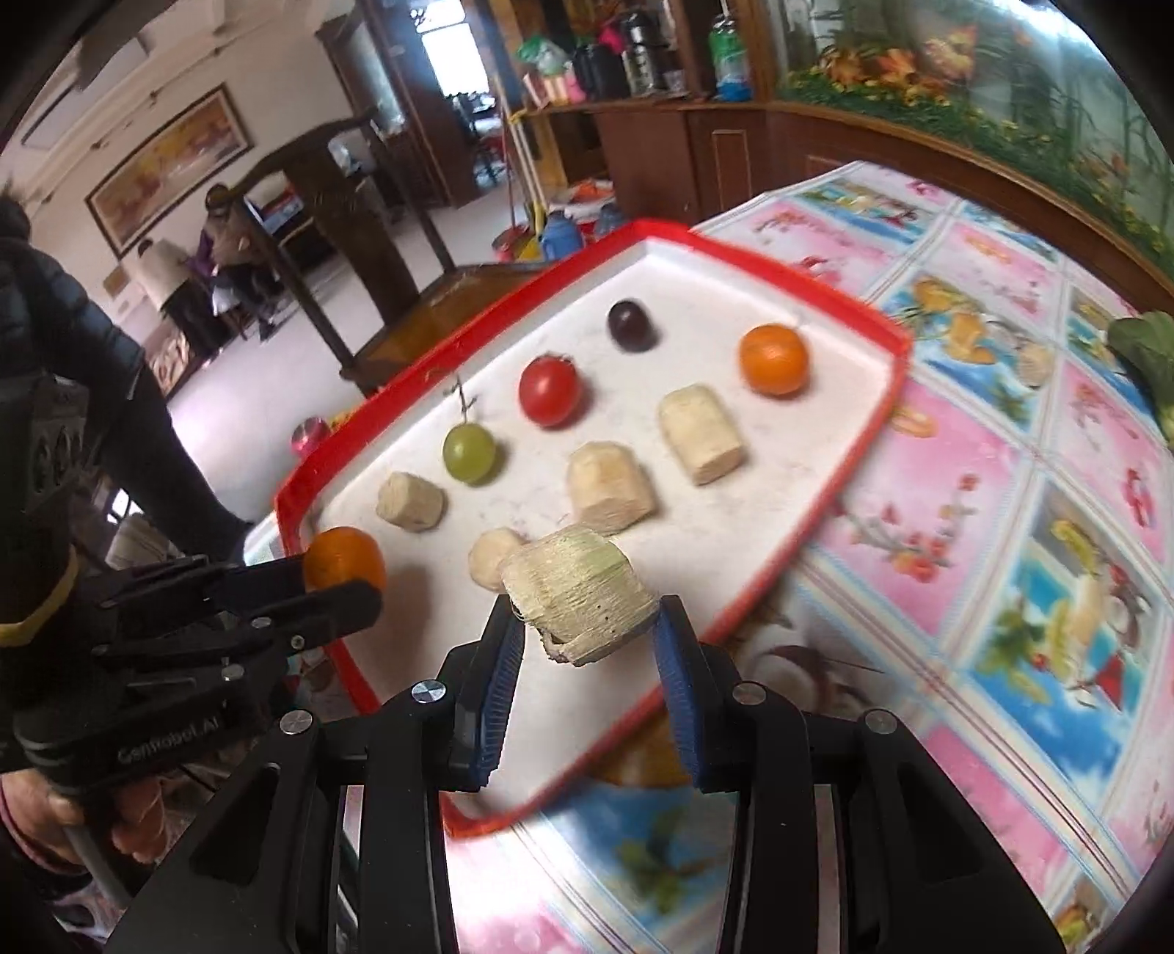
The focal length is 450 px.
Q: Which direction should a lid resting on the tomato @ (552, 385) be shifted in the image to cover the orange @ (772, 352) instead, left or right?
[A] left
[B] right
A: B
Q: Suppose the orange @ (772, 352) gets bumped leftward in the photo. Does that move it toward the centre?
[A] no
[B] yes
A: B
